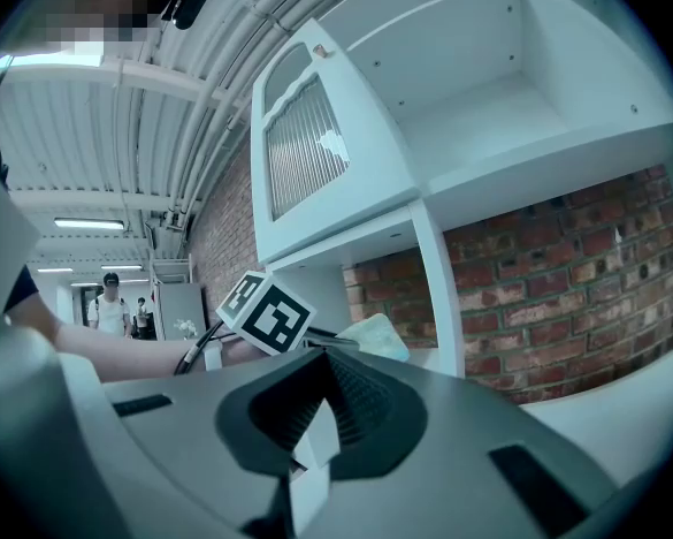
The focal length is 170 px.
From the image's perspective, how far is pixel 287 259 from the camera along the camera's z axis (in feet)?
0.94

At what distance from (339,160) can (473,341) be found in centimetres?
50.1

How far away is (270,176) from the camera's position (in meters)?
0.30

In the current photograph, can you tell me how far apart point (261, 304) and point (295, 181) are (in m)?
0.21

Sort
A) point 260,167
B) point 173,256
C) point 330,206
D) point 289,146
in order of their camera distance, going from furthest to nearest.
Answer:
point 173,256
point 260,167
point 289,146
point 330,206

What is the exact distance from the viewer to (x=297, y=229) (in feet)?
0.81

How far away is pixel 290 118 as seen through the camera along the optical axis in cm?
26.5

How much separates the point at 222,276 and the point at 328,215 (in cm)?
155.0

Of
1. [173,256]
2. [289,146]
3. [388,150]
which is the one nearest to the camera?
[388,150]

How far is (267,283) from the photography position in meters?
0.16

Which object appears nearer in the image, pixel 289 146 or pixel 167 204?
pixel 289 146

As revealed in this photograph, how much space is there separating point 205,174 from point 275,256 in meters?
1.86

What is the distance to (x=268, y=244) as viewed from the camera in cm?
29.9

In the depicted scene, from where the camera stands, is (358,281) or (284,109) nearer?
(284,109)

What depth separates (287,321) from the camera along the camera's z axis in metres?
0.17

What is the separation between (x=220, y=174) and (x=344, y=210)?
6.666 feet

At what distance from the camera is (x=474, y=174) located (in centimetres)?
12.3

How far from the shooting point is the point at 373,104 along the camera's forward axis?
0.505 ft

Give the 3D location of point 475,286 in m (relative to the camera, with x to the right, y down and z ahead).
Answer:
(0.341, 0.043, 0.367)

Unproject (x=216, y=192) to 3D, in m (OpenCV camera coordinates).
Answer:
(-1.274, -0.819, 1.522)

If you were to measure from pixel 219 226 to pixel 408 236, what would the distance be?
175.1 cm

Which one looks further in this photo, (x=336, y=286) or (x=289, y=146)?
(x=336, y=286)

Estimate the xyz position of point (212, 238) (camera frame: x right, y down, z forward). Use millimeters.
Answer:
(-1321, -320, 1579)
